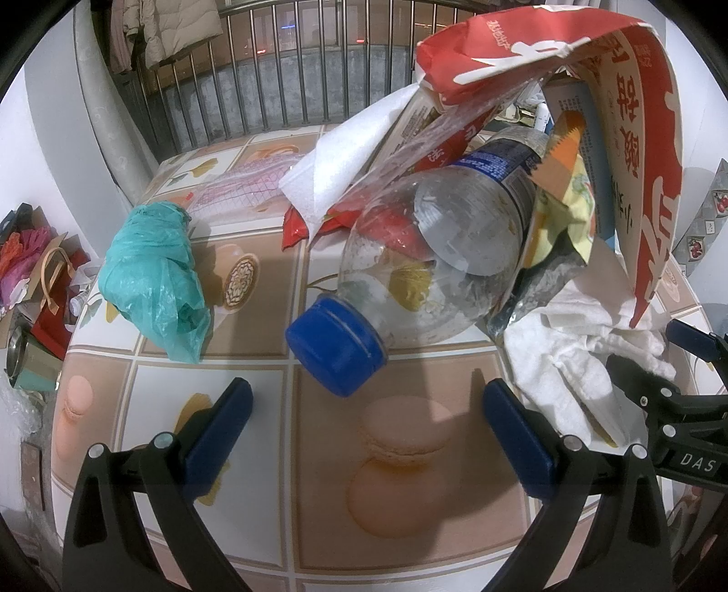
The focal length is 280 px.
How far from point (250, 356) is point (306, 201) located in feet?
0.27

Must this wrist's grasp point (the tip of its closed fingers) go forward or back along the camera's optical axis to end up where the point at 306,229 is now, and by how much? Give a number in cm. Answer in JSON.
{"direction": "forward", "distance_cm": 3.1}

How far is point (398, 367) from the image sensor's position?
117mm

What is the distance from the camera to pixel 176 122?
4.472 ft

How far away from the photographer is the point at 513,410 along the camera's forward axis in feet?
0.25

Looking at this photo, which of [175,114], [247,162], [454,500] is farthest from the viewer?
[175,114]

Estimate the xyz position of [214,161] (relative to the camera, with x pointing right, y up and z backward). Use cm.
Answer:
(-17.4, 17.0, -26.6)

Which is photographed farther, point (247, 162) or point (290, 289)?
point (247, 162)

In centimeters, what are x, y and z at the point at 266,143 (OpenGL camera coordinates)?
(-11.4, 19.6, -28.3)

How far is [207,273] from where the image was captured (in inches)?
6.08

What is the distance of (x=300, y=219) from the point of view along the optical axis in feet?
0.54

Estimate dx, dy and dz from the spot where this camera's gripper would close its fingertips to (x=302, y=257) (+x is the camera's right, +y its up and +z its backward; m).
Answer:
(-0.034, 0.063, -0.028)

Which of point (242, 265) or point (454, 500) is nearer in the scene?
point (454, 500)

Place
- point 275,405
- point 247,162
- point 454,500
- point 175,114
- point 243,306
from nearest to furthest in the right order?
point 454,500, point 275,405, point 243,306, point 247,162, point 175,114

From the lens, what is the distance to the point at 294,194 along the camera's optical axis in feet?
0.47

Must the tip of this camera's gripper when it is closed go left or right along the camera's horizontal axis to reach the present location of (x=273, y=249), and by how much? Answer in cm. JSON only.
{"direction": "left", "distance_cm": 5.4}

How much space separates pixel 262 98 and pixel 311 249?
2003 mm

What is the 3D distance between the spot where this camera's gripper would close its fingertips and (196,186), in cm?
24.9

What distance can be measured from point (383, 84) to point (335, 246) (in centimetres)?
202.2

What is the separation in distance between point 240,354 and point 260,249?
7.1 cm

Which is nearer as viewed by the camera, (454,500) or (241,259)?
(454,500)

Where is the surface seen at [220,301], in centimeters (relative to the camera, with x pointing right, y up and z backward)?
(-7.8, 0.3, -14.1)

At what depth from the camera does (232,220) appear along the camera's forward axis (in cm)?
18.4

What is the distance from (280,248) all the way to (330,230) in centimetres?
3.3

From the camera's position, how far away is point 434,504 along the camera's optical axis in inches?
3.24

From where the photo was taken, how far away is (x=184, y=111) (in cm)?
132.4

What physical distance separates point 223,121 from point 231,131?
107mm
